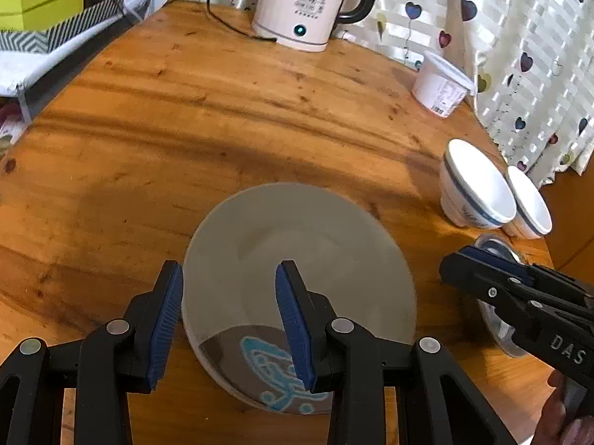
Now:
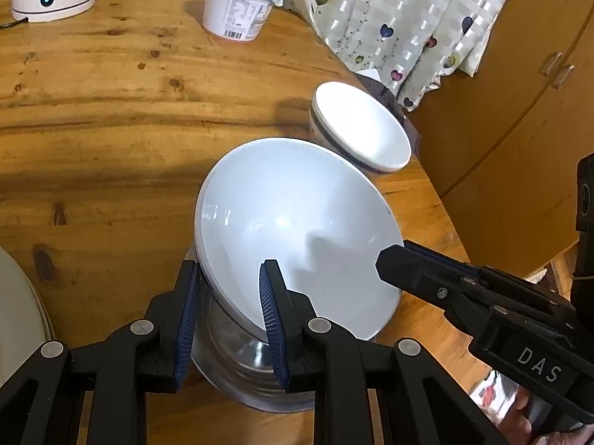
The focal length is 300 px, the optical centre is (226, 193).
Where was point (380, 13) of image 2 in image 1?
[518, 106]
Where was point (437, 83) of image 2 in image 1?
[552, 179]
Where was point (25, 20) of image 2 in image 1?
[273, 40]
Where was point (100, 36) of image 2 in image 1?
[348, 79]
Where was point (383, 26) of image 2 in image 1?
[518, 118]
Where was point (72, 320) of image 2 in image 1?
hidden
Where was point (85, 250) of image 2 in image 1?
[395, 241]
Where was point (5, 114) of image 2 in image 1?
[302, 117]
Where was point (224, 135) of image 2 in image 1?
hidden
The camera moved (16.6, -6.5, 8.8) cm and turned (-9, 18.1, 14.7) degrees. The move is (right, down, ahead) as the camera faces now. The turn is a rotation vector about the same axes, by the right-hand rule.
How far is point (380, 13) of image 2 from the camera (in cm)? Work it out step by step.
Match in image 1: (518, 106)
Lens distortion: too large to triangulate
Estimated depth ~ 68.5 cm
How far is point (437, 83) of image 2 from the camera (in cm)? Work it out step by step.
Match in image 1: (552, 179)
Lens distortion: too large to triangulate
Estimated depth ~ 78.5 cm
